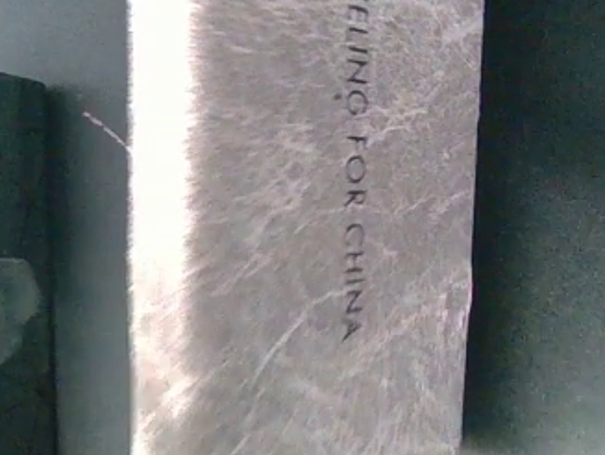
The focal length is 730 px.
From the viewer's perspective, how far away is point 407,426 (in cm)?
13.1

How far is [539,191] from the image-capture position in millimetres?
151

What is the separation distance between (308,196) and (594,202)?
0.06 meters

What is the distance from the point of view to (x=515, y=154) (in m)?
0.15

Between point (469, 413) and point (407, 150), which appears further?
point (469, 413)

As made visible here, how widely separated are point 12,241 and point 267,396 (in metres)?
0.19

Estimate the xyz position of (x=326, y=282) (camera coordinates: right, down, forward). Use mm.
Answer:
(4, 9, 117)

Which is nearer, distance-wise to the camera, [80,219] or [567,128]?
[567,128]

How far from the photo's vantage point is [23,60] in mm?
288

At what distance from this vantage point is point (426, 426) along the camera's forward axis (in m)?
0.13

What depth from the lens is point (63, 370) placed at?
272mm

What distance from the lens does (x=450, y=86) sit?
137mm

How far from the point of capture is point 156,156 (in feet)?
0.34

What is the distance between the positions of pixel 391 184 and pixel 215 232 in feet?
0.12

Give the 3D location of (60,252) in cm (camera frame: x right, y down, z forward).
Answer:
(-9.2, 1.0, 27.2)

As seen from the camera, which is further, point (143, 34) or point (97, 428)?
point (97, 428)

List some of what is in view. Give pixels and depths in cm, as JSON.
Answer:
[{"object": "black case", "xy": [12, 176], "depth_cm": 26.3}]

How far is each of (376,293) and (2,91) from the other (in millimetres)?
191
